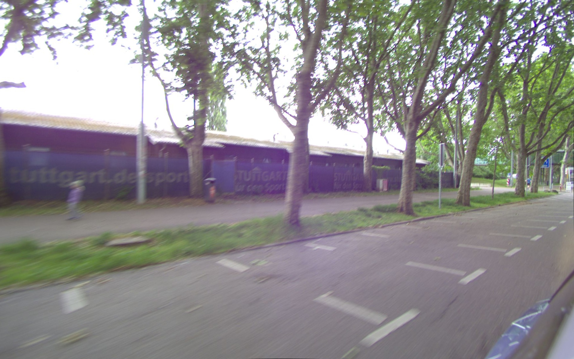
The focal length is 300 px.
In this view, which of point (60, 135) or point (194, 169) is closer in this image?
point (194, 169)

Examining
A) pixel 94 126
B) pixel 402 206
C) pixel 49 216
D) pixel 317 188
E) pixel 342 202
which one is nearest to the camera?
pixel 49 216

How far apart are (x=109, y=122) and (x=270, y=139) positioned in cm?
1349

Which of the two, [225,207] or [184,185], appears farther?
[184,185]

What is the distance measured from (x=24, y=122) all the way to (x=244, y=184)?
446 inches

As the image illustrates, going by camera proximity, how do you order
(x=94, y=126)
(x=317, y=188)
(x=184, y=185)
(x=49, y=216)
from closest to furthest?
(x=49, y=216), (x=184, y=185), (x=94, y=126), (x=317, y=188)

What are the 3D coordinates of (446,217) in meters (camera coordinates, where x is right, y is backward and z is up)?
(7.19, -13.07, -1.76)

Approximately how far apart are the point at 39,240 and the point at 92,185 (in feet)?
22.2

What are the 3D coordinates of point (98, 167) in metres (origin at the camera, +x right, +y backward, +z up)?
(-7.91, -12.67, 0.33)

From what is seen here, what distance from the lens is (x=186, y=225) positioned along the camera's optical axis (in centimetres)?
851

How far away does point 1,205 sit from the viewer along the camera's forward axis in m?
9.79

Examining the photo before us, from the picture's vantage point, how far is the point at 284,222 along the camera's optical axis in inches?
351

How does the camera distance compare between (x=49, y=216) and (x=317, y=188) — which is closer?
(x=49, y=216)

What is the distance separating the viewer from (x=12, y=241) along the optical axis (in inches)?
245

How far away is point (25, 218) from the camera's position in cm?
878

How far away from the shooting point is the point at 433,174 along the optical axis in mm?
34033

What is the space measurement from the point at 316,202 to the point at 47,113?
17.1 metres

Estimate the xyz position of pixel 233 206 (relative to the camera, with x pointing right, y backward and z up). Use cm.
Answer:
(-213, -1286, -128)

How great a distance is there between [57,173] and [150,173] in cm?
350

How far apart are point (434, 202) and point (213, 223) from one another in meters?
14.3

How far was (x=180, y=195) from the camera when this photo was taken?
595 inches

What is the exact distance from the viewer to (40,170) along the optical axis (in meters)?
11.4

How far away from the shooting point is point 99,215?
9.84m
